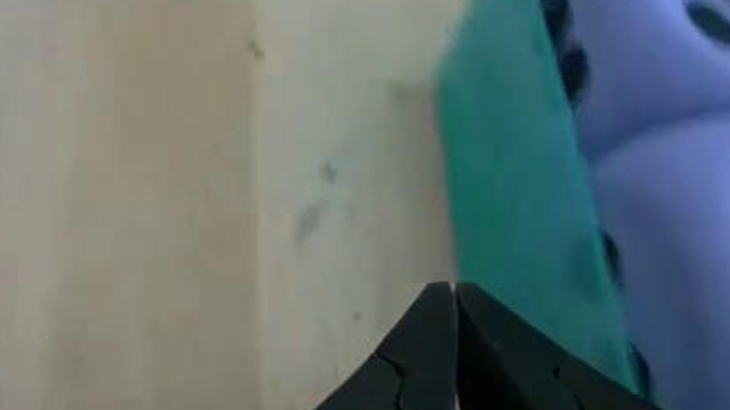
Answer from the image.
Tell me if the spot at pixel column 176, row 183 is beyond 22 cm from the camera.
nope
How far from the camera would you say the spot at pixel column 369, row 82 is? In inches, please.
8.2
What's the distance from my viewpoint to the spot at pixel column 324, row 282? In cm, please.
16.7
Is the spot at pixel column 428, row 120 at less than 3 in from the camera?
nope
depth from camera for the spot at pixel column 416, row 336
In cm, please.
8.3
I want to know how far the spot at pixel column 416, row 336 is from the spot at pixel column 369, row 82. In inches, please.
5.5
